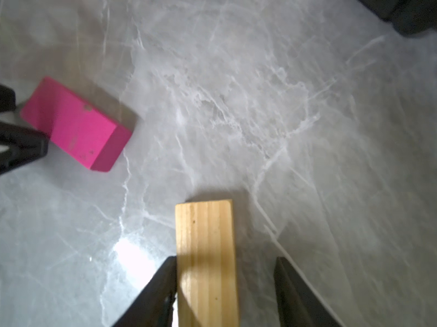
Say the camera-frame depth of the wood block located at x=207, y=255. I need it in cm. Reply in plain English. By my estimate, the wood block located at x=207, y=255 is 8.9 centimeters from the camera.
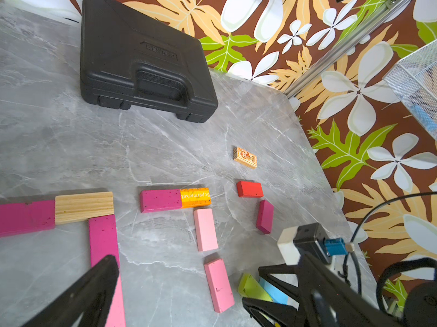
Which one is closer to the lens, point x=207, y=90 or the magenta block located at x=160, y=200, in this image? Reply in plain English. For point x=207, y=90 versus the magenta block located at x=160, y=200, closer to the camera is the magenta block located at x=160, y=200.
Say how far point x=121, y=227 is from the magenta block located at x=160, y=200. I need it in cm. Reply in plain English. From point x=121, y=227 to the magenta block located at x=160, y=200 it is 5.9 centimeters.
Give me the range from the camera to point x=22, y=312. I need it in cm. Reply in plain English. Measured from the camera, point x=22, y=312 is 16.3 centimeters away.
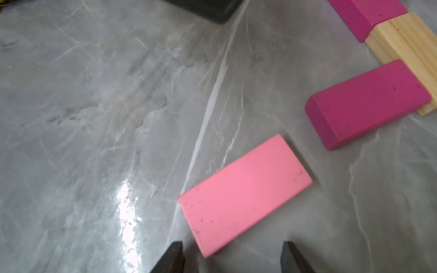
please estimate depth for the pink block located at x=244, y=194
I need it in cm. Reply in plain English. The camera sees the pink block located at x=244, y=194 at a depth of 9.4 centimeters.
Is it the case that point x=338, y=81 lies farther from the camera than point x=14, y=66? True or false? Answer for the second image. True
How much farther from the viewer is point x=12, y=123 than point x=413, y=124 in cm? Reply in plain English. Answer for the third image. From the camera, point x=12, y=123 is more distant than point x=413, y=124 by 2.9 centimeters.
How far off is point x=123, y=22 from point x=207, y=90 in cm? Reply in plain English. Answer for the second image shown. Between point x=207, y=90 and point x=123, y=22, the distance is 17.9 centimeters.
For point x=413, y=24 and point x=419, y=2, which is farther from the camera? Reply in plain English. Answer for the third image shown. When point x=413, y=24 and point x=419, y=2 are compared by camera distance, the farther is point x=419, y=2.
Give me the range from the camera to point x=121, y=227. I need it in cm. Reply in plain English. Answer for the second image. From where the picture was taken, point x=121, y=227 is about 23.8 centimeters away.
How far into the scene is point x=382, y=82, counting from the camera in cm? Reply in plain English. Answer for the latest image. From where the picture was taken, point x=382, y=82 is about 10.6 centimeters away.
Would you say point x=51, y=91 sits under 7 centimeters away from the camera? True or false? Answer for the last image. False
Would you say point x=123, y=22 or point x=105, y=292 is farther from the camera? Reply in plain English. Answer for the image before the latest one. Comparing how far point x=123, y=22 and point x=105, y=292 are from the camera, the farther is point x=123, y=22.
